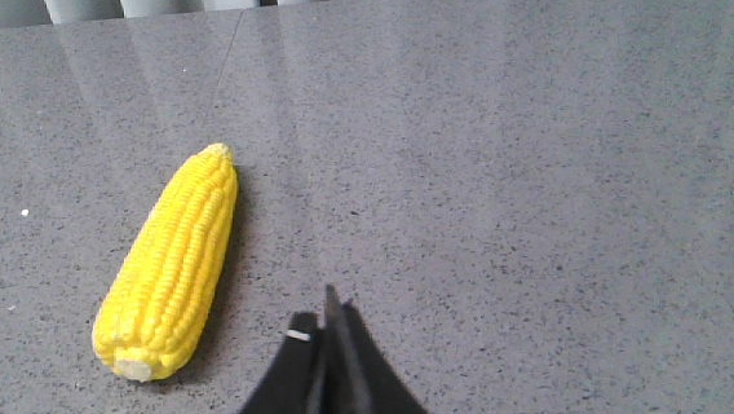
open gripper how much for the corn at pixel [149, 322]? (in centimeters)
4.8 centimeters.
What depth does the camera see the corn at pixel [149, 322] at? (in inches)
11.8 inches.
